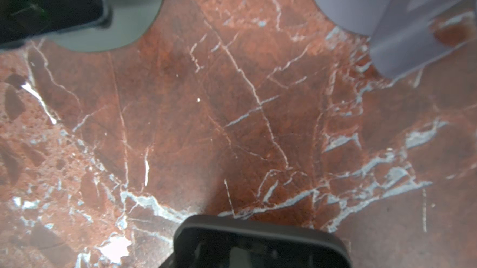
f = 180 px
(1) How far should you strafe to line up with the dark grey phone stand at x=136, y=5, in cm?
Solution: 5.5 cm left
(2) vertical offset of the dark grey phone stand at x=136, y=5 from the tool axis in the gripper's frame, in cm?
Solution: 10.8 cm up
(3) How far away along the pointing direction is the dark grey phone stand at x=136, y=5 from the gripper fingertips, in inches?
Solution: 2.0 in
